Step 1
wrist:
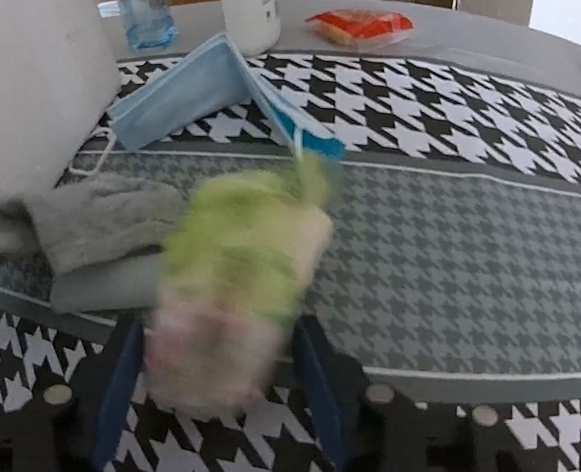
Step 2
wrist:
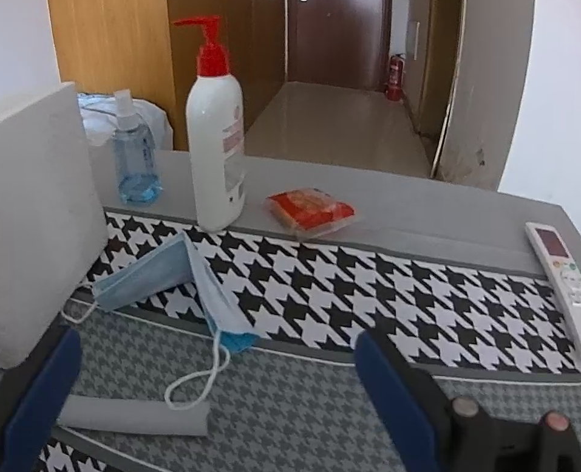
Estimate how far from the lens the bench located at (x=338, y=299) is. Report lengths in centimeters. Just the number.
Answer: 29.7
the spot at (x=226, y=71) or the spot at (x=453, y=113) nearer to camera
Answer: spot at (x=226, y=71)
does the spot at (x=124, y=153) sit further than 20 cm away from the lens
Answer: Yes
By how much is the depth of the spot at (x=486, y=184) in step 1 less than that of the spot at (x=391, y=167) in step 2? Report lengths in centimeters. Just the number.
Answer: 200.7
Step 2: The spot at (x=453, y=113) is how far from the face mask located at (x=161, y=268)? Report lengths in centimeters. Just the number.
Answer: 193.1
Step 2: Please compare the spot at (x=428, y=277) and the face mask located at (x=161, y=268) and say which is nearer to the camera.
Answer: face mask located at (x=161, y=268)
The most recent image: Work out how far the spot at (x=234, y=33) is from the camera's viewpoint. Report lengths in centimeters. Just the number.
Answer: 187.7
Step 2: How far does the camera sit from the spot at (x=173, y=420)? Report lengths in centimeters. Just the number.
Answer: 19.3
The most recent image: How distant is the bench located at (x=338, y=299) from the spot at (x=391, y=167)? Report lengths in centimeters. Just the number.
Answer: 202.5
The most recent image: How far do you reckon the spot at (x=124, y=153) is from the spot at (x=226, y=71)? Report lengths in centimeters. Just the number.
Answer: 14.7
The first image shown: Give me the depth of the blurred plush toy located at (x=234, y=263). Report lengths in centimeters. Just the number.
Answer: 9.9
